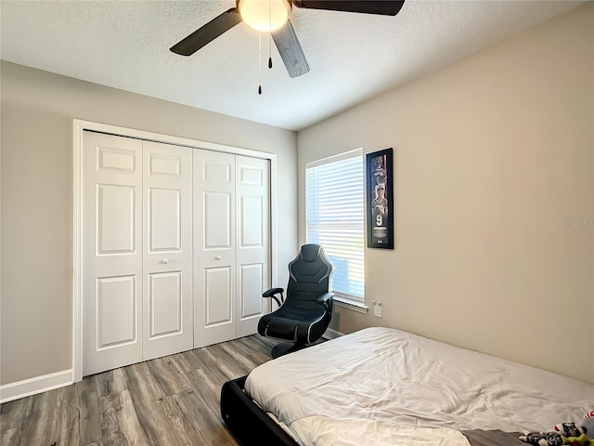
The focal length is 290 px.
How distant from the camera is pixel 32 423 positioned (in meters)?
1.97

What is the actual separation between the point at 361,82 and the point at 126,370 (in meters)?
3.39

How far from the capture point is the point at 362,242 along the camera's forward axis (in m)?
3.10

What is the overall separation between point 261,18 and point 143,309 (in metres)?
2.72

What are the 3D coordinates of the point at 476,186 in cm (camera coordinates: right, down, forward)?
(134, -27, 217)

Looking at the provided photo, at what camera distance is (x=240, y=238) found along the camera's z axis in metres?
3.51

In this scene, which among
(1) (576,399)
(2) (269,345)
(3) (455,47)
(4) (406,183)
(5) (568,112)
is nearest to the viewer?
(1) (576,399)

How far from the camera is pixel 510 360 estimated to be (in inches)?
78.2

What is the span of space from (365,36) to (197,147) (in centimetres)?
202

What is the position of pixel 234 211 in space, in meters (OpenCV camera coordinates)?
(-0.75, -0.14, 3.46)

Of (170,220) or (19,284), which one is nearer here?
(19,284)

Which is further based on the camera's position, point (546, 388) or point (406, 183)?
point (406, 183)

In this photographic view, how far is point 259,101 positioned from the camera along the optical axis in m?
3.02

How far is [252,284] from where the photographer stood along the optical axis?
3.61 metres

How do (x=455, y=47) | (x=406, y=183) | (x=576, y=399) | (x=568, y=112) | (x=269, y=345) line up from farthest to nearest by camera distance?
(x=269, y=345), (x=406, y=183), (x=455, y=47), (x=568, y=112), (x=576, y=399)

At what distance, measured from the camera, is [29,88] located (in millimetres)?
2350

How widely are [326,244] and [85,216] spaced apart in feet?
8.10

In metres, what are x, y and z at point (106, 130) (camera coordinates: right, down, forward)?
(-1.75, -0.84, 2.66)

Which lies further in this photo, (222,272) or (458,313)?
(222,272)

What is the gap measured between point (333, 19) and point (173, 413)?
285 centimetres

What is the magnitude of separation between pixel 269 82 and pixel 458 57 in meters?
1.53

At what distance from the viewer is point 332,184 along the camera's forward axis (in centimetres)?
348

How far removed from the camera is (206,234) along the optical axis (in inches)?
129
